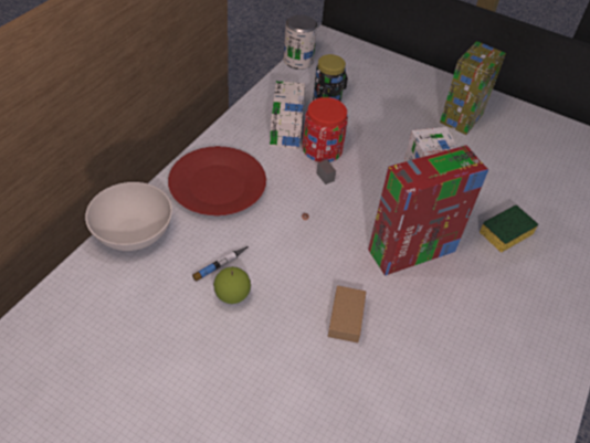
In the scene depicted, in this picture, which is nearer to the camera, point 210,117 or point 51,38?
point 51,38

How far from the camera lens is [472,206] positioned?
1.087 m

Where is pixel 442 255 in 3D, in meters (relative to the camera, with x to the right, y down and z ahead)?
(0.274, 0.063, 1.175)

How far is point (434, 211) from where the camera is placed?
1.048 meters

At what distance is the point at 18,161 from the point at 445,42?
1029 millimetres

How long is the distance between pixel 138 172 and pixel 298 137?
64.2 centimetres

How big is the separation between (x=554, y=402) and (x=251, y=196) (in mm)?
636

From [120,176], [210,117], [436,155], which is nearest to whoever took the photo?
[436,155]

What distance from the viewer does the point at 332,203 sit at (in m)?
1.247

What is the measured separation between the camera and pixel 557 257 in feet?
3.919

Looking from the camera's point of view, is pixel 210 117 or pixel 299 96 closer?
pixel 299 96

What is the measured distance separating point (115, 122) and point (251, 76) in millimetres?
1159

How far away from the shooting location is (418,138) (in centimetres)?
109.4

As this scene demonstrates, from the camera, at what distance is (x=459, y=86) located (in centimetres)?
134.5

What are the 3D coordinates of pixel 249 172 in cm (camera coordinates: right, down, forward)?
(-9.2, -9.8, 127.4)

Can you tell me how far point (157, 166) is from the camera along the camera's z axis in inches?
72.98

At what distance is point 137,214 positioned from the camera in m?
1.187
